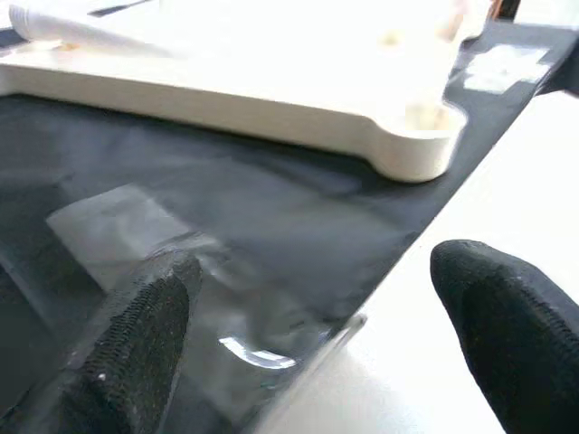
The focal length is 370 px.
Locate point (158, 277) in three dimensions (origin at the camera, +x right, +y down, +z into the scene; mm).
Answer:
(-29, 13, 79)

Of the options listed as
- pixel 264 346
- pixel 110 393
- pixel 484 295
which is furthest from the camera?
pixel 264 346

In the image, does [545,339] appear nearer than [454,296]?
Yes

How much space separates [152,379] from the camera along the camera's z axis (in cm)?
6.9

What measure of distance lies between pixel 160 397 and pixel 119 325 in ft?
0.060

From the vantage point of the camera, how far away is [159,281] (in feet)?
0.256

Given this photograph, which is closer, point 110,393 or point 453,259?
point 110,393

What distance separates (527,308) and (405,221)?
0.385 feet

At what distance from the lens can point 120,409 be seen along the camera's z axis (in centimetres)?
5.8

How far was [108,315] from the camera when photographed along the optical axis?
0.067 m

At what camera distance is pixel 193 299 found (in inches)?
3.86

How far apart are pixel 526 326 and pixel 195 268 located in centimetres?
7.5

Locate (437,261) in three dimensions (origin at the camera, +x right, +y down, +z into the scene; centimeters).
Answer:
(4.0, 1.2, 10.1)

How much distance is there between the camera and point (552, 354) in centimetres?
6.2

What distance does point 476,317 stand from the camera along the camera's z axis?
8.2 centimetres

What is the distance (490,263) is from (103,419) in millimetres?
79

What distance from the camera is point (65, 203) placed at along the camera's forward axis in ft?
0.682
